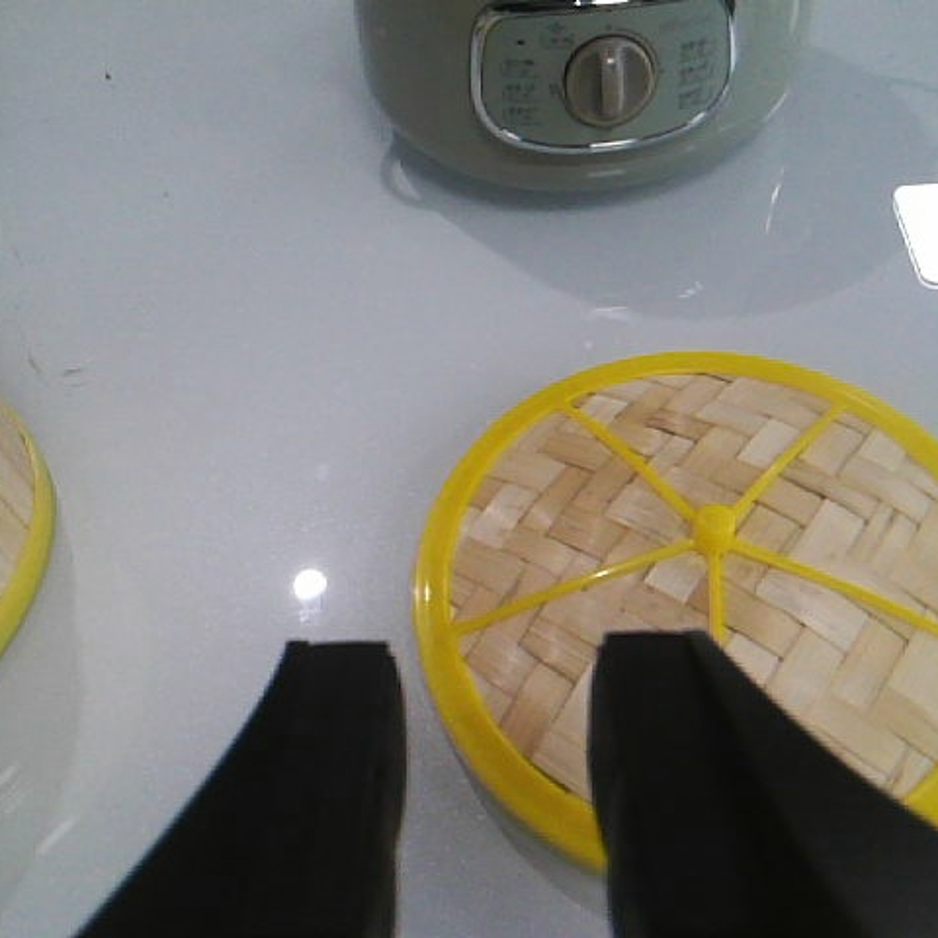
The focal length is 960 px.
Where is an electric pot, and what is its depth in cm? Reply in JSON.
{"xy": [528, 92], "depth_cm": 44.3}
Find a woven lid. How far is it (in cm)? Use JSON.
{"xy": [735, 497], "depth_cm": 35.1}
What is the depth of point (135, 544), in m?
0.41
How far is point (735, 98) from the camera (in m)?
0.47
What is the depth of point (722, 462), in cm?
36.4
